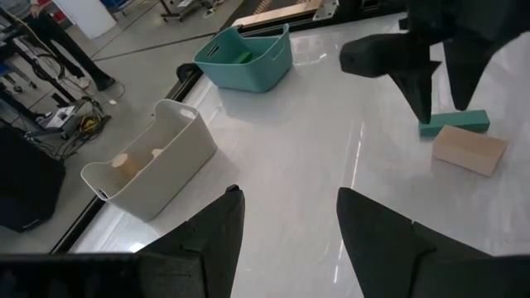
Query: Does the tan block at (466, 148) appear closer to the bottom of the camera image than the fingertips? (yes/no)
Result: no
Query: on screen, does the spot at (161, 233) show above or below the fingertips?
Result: below
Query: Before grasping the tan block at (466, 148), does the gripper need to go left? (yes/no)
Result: no
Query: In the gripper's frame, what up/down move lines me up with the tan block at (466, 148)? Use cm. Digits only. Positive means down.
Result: +3.9
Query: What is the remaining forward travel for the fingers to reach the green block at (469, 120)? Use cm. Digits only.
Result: 21.9
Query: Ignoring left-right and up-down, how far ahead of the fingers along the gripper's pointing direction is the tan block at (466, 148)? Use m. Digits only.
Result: 0.173
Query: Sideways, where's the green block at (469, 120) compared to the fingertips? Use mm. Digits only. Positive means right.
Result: +234
